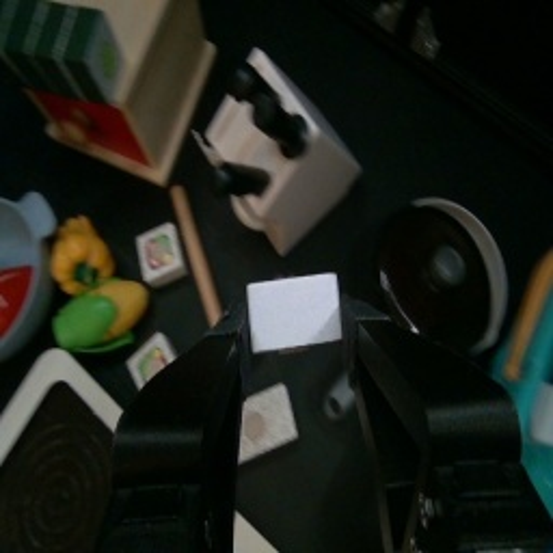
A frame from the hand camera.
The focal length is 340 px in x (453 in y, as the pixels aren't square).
1. Depth estimate for the sushi located at [292, 314], please. Answer in millimetres. Return JSON.
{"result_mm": 135}
2. How far away from the viewer does the surface at [288, 491] sit (millimetres)? Return JSON.
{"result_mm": 302}
3. What's the straight distance from the sushi located at [292, 314] over to the surface at [288, 491] (millimetres)? Return JSON.
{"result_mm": 214}
